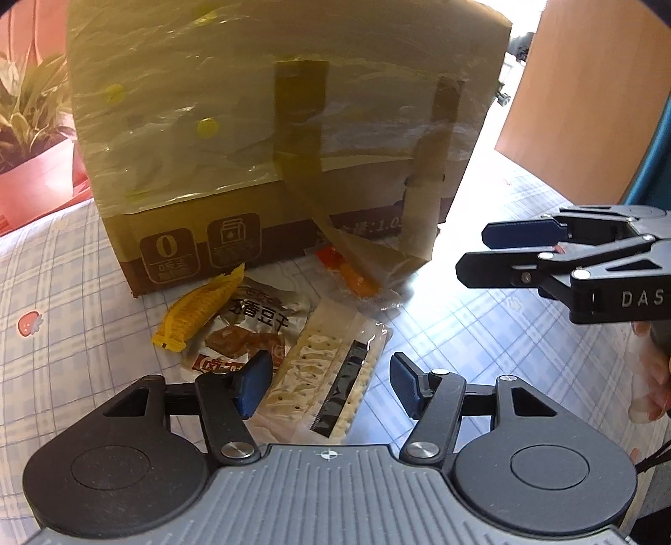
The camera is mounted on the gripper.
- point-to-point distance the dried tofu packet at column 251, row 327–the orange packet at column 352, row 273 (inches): 3.3
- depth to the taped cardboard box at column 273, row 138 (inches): 6.3
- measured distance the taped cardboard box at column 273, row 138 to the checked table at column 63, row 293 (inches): 8.2
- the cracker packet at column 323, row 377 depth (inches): 6.6
